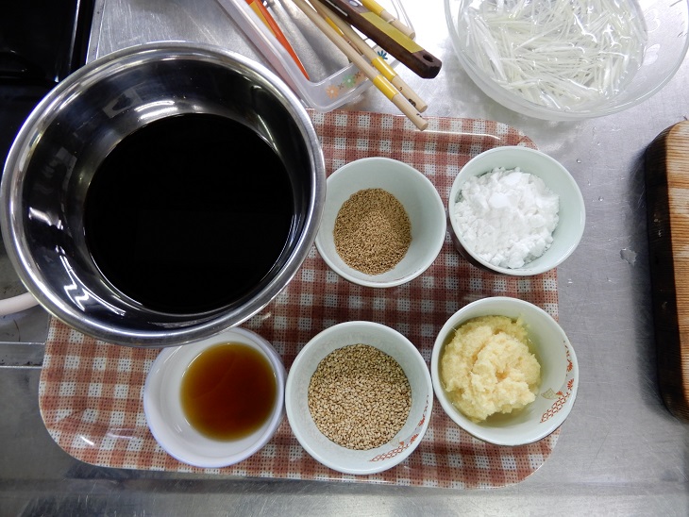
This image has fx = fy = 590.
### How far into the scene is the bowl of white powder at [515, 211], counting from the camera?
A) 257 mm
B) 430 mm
B)

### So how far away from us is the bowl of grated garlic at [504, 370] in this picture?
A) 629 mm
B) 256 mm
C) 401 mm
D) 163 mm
C)

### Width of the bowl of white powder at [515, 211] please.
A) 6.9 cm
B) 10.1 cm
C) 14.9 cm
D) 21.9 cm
B)

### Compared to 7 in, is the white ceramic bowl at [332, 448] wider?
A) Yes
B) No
B)

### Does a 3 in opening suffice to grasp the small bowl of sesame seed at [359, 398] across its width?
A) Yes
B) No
B)

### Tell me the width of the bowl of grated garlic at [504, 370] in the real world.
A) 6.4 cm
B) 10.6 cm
B)

